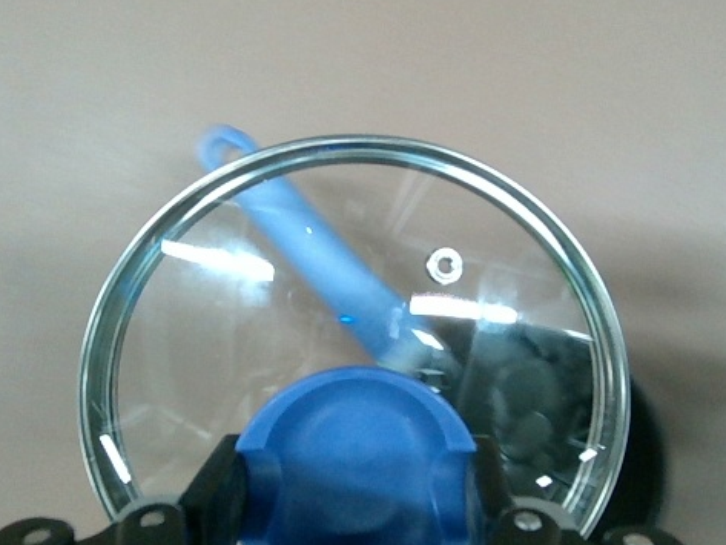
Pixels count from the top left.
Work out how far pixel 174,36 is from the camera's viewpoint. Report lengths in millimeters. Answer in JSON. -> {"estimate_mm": 429}
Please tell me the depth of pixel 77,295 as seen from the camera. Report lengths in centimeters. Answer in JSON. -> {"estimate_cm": 43.7}
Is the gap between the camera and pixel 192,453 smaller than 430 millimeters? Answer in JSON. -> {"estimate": true}
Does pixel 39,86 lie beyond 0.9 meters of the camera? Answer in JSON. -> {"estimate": false}
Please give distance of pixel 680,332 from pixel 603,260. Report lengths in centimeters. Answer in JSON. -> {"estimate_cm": 7.4}
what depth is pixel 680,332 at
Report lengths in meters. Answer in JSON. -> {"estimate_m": 0.403}
